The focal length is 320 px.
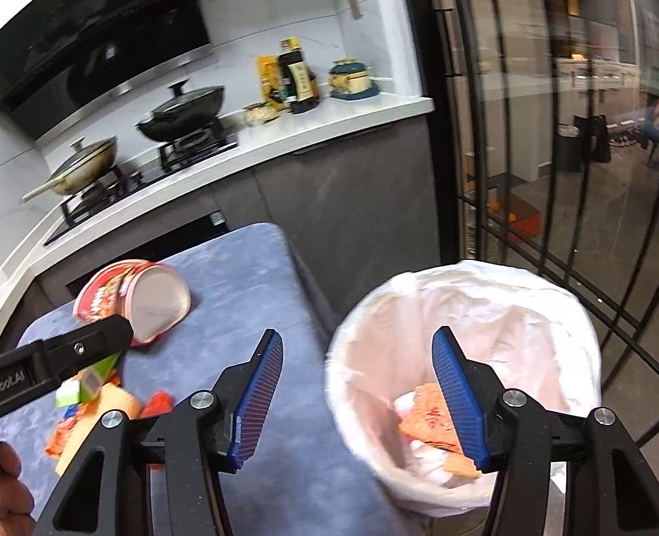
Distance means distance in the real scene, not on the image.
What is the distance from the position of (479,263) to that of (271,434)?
26.8 centimetres

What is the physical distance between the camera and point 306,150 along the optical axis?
793 millimetres

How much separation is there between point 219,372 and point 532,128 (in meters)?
0.713

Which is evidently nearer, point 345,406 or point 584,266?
point 345,406

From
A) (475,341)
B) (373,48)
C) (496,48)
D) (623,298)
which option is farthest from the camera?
(373,48)

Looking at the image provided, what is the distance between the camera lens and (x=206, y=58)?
39.90 inches

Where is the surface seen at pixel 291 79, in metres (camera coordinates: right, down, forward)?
(-0.134, -0.607, 0.925)

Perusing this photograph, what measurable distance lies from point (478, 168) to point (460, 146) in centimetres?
19.5

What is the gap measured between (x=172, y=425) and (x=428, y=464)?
383 mm

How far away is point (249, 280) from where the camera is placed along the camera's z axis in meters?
0.430

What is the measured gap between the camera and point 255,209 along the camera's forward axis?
2.760 ft

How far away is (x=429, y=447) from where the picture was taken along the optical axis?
1.164 ft

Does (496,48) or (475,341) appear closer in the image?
(475,341)

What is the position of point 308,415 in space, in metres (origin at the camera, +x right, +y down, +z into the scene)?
(-0.020, 0.127, 0.259)

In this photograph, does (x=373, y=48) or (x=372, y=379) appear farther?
(x=373, y=48)

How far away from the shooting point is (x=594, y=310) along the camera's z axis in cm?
53.1

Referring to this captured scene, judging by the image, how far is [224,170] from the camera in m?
0.752

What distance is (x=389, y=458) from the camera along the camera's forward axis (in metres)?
0.217

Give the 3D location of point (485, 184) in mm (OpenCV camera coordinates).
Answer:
(415, -224, 777)

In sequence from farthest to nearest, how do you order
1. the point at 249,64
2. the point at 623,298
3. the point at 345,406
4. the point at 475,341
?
the point at 249,64 > the point at 623,298 > the point at 475,341 > the point at 345,406

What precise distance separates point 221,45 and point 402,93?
2.459 feet

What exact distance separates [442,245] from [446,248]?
0.091ft

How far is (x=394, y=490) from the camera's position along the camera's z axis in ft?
0.641
